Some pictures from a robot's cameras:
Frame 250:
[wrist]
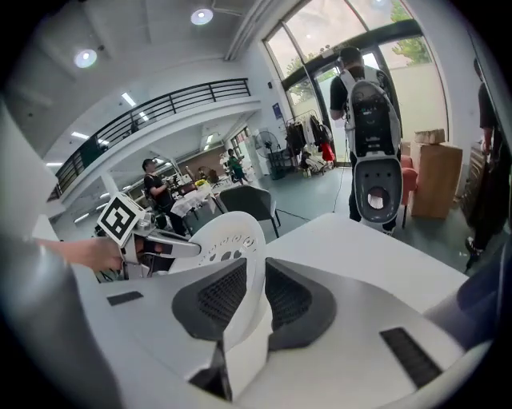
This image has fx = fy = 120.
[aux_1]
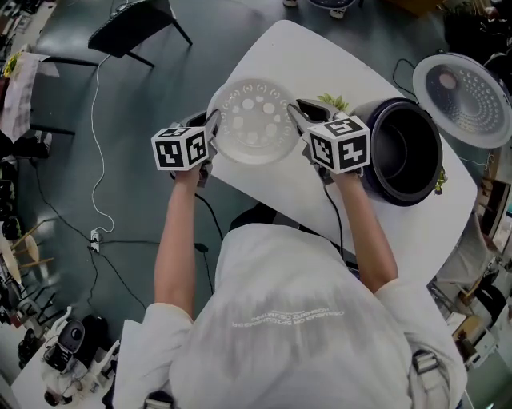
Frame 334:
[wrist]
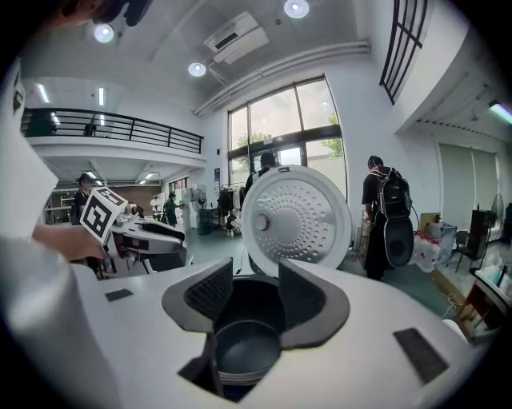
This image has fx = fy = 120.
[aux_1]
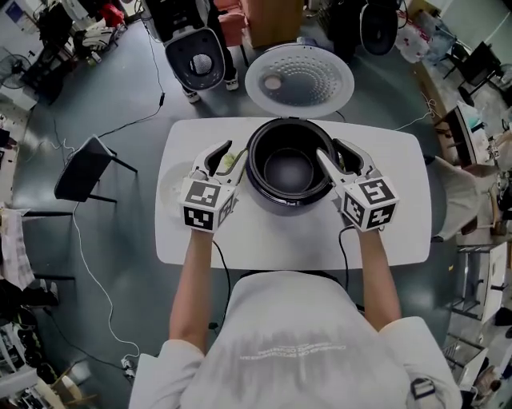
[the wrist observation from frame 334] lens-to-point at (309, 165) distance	276 cm
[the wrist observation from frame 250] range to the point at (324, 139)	222 cm
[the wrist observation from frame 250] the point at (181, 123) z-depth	254 cm
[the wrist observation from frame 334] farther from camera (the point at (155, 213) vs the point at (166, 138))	the point at (155, 213)
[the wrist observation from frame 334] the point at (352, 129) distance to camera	194 cm
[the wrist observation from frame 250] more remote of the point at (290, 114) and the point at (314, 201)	the point at (290, 114)
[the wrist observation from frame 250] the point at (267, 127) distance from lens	360 cm
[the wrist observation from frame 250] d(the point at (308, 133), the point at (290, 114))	104 cm
